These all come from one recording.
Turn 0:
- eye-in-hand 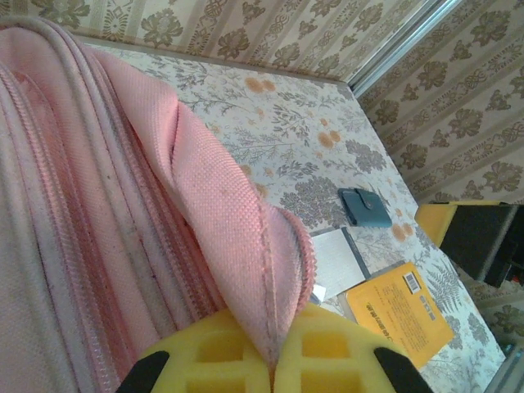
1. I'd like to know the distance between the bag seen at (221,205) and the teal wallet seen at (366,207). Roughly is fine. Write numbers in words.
fifty-five centimetres
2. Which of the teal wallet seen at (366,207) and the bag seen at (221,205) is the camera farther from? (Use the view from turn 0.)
the teal wallet
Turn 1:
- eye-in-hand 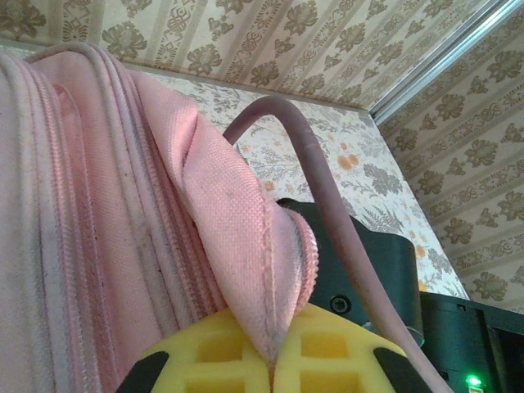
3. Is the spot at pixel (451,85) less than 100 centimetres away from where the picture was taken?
yep
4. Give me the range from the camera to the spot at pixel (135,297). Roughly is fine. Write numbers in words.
ten centimetres
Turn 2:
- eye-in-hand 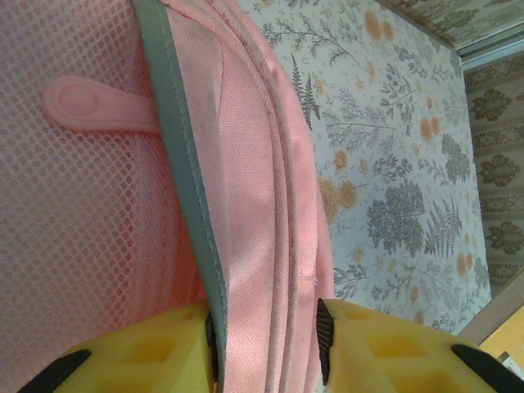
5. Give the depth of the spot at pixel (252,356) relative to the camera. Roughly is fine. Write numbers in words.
thirteen centimetres
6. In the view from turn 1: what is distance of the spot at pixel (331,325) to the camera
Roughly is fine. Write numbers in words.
seven centimetres
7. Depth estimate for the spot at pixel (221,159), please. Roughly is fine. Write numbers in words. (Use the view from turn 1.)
nine centimetres
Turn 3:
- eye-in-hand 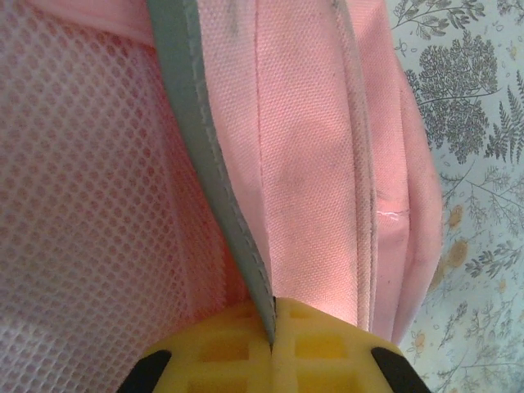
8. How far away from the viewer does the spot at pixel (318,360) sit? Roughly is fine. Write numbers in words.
six centimetres
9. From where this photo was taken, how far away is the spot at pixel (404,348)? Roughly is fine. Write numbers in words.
twenty-eight centimetres
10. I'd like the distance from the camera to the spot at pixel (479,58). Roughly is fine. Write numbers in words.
twenty-seven centimetres
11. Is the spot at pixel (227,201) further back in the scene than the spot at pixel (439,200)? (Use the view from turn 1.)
nope
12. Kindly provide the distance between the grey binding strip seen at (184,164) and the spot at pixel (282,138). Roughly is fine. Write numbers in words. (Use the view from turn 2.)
seven centimetres
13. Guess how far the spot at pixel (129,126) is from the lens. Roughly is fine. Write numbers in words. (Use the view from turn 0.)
eleven centimetres
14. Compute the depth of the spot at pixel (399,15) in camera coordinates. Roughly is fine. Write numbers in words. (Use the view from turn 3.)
twenty-two centimetres
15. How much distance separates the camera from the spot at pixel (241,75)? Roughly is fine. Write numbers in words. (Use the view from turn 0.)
sixty-one centimetres
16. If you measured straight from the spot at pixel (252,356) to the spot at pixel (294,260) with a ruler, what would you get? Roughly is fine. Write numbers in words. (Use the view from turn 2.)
five centimetres
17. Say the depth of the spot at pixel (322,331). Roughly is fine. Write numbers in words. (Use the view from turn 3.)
seven centimetres
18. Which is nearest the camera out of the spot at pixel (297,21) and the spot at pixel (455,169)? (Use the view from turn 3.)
the spot at pixel (297,21)
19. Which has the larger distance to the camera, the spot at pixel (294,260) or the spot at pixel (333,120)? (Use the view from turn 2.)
the spot at pixel (333,120)
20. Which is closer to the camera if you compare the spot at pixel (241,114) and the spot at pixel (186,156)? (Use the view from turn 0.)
the spot at pixel (186,156)
